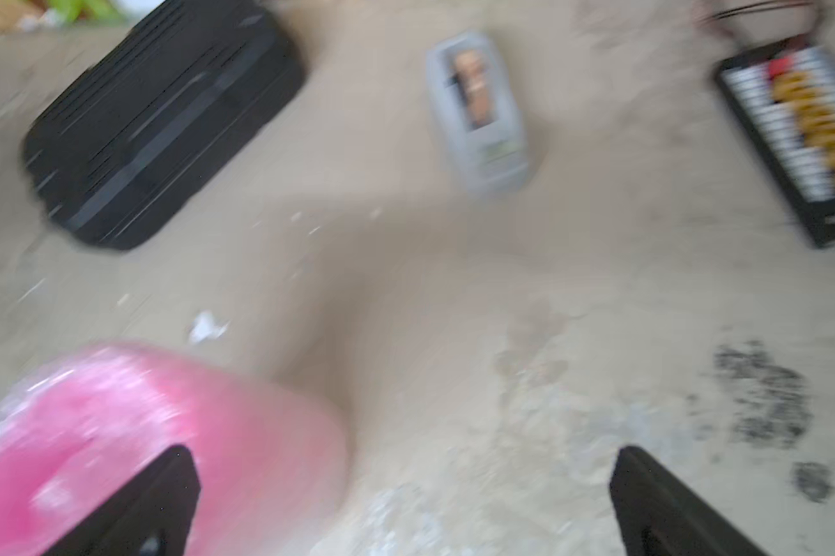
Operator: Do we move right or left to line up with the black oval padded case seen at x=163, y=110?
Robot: Left
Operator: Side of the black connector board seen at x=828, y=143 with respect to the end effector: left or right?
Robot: Right
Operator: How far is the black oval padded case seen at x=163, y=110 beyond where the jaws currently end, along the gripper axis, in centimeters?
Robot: Approx. 29.4 cm
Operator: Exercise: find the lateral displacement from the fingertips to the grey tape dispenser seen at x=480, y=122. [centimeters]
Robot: 5.5 cm to the right
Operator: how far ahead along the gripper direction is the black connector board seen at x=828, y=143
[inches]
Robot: Approx. 8.3 in
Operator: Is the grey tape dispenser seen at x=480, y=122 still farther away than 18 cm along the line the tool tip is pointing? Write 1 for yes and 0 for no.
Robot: 1
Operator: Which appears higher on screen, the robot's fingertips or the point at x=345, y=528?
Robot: The robot's fingertips
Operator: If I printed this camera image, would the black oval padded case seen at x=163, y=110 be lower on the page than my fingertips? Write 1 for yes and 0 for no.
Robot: 0
